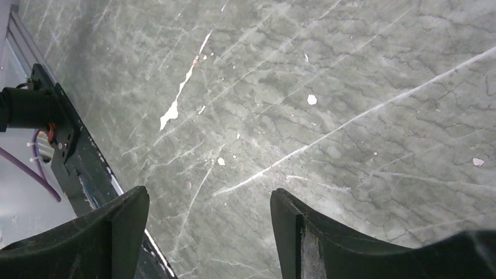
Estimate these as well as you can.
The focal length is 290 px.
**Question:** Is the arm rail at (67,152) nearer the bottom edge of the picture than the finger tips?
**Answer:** no

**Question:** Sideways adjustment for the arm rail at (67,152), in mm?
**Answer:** 229 mm to the left

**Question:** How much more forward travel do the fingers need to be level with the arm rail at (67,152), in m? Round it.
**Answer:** 0.20 m

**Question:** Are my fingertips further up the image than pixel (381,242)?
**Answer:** yes

